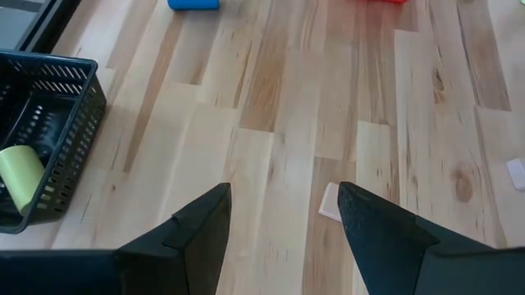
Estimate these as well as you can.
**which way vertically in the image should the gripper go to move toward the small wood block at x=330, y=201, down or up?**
down

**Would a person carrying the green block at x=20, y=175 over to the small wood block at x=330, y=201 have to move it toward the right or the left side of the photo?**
right

